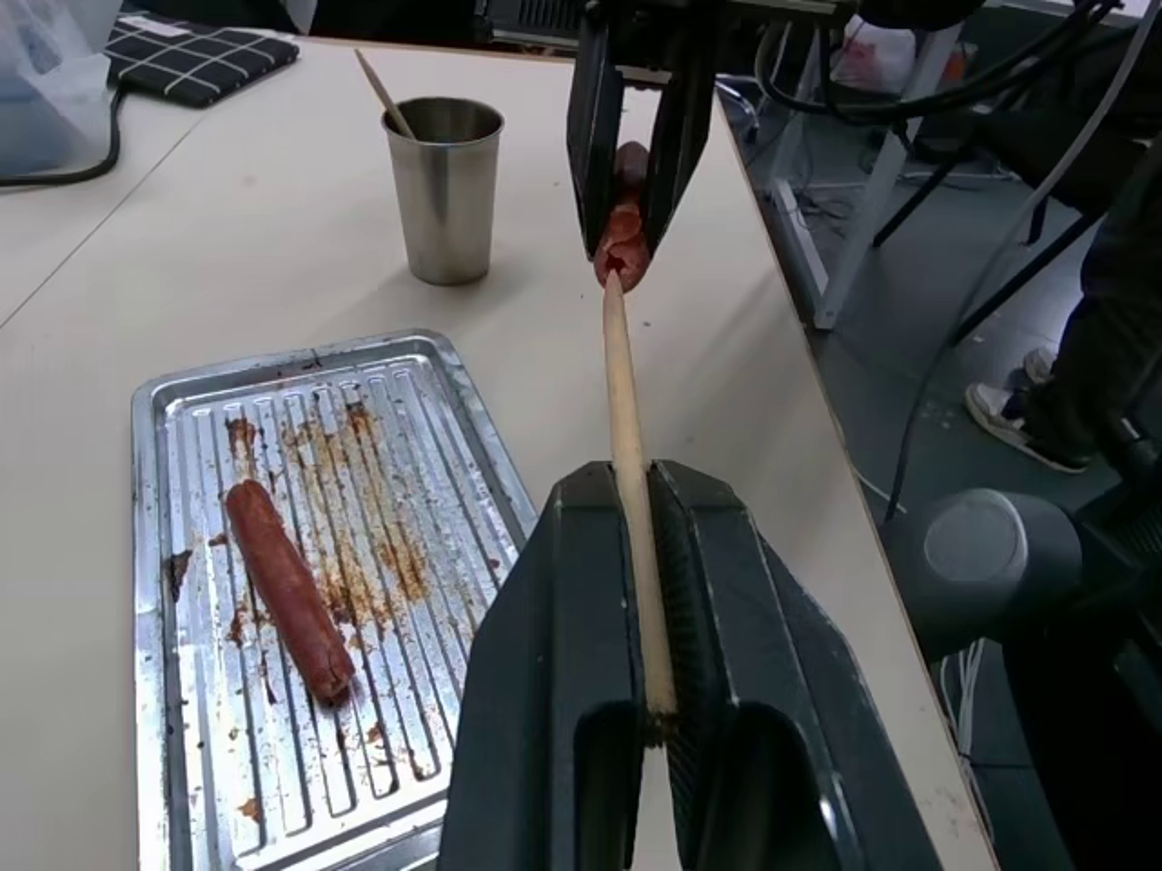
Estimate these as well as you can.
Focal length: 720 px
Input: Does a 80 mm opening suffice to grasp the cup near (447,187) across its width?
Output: Yes.
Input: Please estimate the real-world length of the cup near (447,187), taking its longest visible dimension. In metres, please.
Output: About 0.101 m.
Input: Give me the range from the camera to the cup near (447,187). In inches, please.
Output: About 15.1 in.
